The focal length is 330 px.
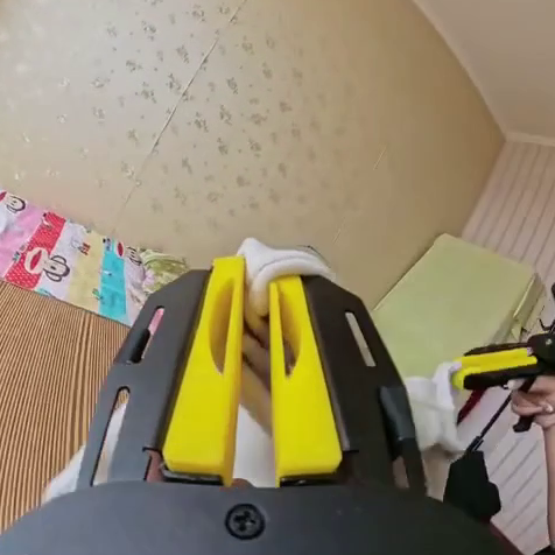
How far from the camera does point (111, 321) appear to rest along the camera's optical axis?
0.897 m

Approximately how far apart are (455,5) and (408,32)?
0.361 metres

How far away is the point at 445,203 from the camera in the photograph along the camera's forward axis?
7.157ft

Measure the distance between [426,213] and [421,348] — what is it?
2.995 feet

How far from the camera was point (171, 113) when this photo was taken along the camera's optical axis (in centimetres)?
137.4

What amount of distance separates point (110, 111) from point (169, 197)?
50.2cm

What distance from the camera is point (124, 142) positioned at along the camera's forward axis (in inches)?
52.83

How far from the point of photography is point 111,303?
3.249 ft

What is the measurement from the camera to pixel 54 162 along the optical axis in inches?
49.09

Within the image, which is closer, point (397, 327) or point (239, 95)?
point (239, 95)

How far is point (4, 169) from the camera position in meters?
1.153

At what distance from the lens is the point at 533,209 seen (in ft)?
6.480

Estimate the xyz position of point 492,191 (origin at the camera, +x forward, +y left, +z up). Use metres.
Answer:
(2.251, -1.713, 0.662)

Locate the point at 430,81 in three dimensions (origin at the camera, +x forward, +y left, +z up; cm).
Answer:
(177.8, -100.6, 125.5)

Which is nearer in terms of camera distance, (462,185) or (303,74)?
(303,74)

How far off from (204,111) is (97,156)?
549 mm

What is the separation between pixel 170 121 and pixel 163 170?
0.235 meters

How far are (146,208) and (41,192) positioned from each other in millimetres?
520

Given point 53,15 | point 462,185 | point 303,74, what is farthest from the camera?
point 462,185

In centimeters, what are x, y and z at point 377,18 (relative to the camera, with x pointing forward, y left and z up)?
(150.6, -59.5, 149.0)

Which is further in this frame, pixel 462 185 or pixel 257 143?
pixel 462 185

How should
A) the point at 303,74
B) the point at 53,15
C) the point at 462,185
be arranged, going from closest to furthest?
the point at 53,15 → the point at 303,74 → the point at 462,185

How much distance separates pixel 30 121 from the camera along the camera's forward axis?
113.4 centimetres
